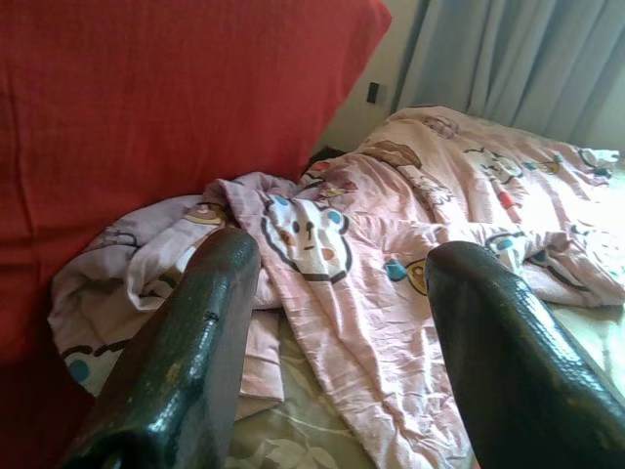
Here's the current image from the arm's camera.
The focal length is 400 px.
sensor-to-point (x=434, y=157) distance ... 110.0 cm
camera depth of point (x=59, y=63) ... 34.1 cm
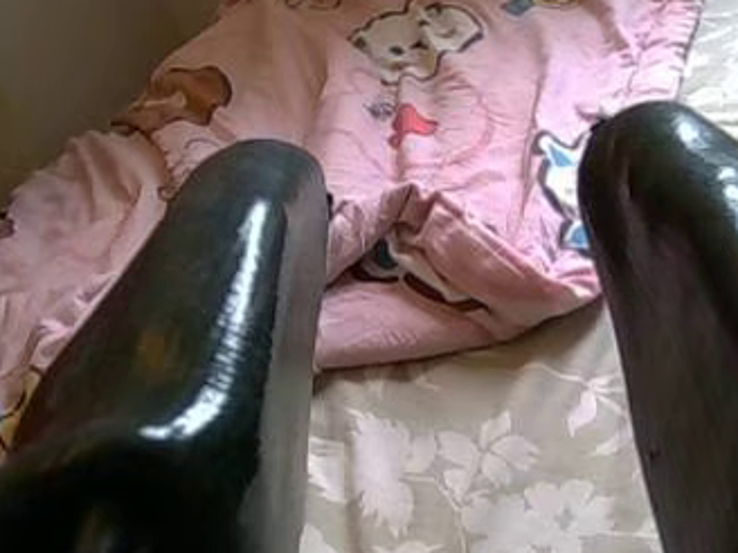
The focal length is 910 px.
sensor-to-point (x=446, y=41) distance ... 106.5 cm
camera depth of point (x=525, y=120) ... 90.0 cm
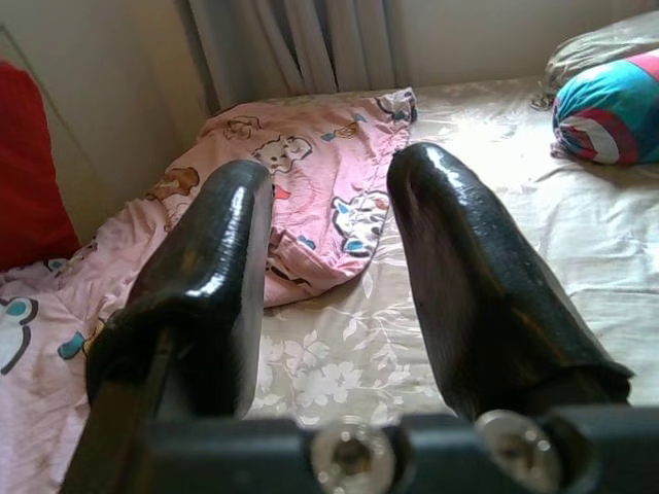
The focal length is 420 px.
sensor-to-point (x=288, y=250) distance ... 69.6 cm
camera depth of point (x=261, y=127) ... 126.8 cm
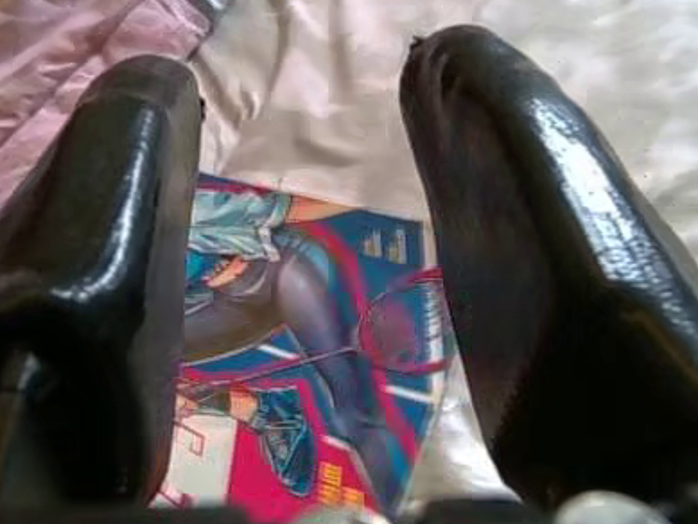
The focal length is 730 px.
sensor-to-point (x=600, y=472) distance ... 7.8 cm
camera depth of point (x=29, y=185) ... 6.8 cm
